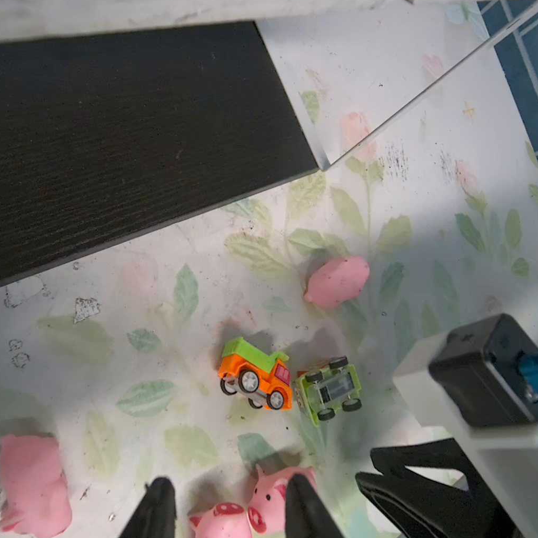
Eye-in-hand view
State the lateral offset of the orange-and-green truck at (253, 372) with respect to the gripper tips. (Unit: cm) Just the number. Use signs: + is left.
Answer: -1.4
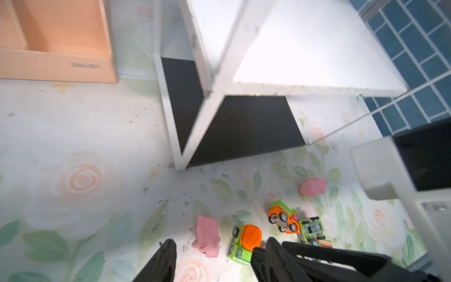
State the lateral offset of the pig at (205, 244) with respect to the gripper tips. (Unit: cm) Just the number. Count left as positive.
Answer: +1.7
